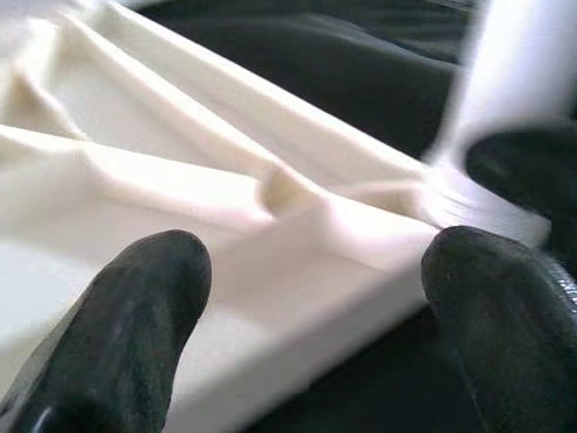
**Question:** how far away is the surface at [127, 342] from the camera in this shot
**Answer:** The camera is 0.062 meters from the surface at [127, 342].

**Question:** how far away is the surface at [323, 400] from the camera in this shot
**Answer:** The camera is 0.154 meters from the surface at [323, 400].

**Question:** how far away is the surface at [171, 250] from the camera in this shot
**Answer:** The camera is 0.089 meters from the surface at [171, 250].

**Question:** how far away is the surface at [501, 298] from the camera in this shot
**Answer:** The camera is 0.072 meters from the surface at [501, 298].

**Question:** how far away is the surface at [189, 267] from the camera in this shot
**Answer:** The camera is 0.089 meters from the surface at [189, 267].

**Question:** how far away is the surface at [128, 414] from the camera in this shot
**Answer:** The camera is 0.061 meters from the surface at [128, 414].

